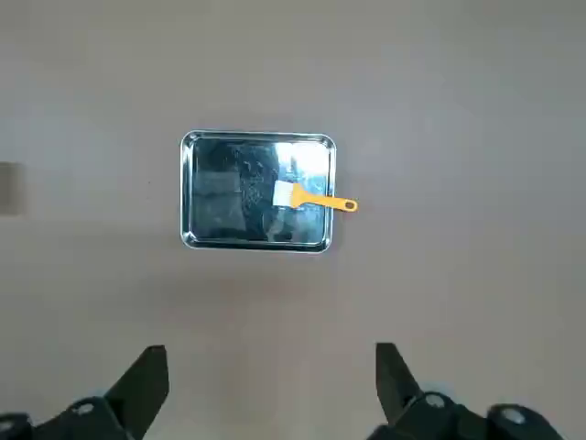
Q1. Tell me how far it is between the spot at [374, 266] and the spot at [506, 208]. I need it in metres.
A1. 0.254

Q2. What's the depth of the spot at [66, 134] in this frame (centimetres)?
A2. 62.1

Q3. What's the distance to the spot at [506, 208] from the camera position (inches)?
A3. 24.4

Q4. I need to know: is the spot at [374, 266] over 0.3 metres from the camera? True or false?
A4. true

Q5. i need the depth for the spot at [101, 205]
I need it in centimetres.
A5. 63.5

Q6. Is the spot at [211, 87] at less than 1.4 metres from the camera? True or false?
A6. true

